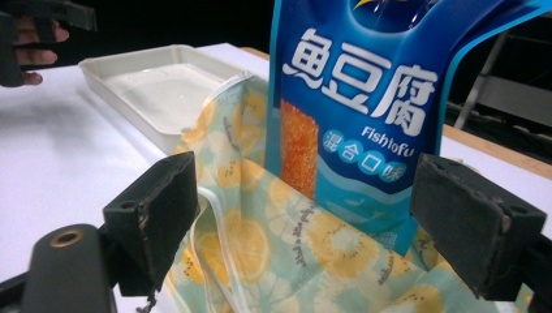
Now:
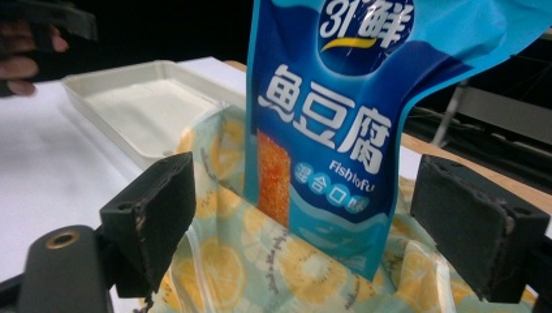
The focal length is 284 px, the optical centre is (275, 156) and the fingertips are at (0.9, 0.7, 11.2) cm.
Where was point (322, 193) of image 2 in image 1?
[353, 162]
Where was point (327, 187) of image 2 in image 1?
[359, 154]
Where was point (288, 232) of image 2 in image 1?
[315, 205]
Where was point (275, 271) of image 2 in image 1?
[302, 244]
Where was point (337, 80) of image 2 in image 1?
[372, 38]
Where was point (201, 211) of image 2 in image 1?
[224, 182]
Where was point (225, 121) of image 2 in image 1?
[248, 92]
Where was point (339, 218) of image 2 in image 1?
[371, 188]
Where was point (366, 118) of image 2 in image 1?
[405, 77]
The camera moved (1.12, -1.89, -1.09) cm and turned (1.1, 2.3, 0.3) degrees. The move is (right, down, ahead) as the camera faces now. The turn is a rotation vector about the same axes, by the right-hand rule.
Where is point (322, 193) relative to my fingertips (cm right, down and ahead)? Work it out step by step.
Same point in image 1: (353, 162)
Lens distortion: small
Corrected for the turn = (353, 162) rotated by (-1.1, -2.3, -0.3) degrees = (341, 167)
Disparity in y = 167 - 193 = -26 px
Pixels from centre = 167 - 156 = 11 px
Depth = (focal length * move down - pixels from centre * move ahead) / disparity = (284 * (-1.89) - 11 * (-1.09)) / (-26) = (-536.76 - (-11.99)) / (-26) = -524.77 / (-26) = 20.2 cm
Right of the camera = (x - centre x) * depth / focal length = (322 - 275) * 20.2 / 284 = 3.3 cm
Down from the camera = (y - centre y) * depth / focal length = (193 - 156) * 20.2 / 284 = 2.6 cm
Offset = (right, down, depth) - fingertips = (3.3, 2.6, 20.2) - (0.9, 0.7, 11.2) = (2.4, 1.9, 9.0) cm
Between the fingers? no
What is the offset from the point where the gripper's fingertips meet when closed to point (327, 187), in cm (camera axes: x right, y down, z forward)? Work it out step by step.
Same point in image 1: (359, 154)
Lens distortion: small
Corrected for the turn = (359, 154) rotated by (-1.1, -2.3, -0.3) degrees = (347, 159)
Disparity in y = 159 - 187 = -28 px
Pixels from centre = 159 - 156 = 3 px
Depth = (focal length * move down - pixels from centre * move ahead) / disparity = (284 * (-1.89) - 3 * (-1.09)) / (-28) = (-536.76 - (-3.27)) / (-28) = -533.49 / (-28) = 19.1 cm
Right of the camera = (x - centre x) * depth / focal length = (327 - 275) * 19.1 / 284 = 3.5 cm
Down from the camera = (y - centre y) * depth / focal length = (187 - 156) * 19.1 / 284 = 2.1 cm
Offset = (right, down, depth) - fingertips = (3.5, 2.1, 19.1) - (0.9, 0.7, 11.2) = (2.6, 1.4, 7.9) cm
Between the fingers? no
